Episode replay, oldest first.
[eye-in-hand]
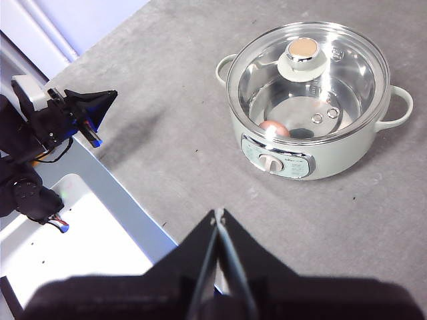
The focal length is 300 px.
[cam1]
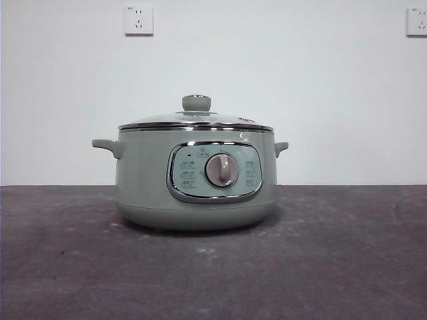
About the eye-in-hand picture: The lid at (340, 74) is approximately two hundred thirty-eight millimetres in width.
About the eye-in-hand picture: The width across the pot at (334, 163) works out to two hundred forty-nine millimetres.
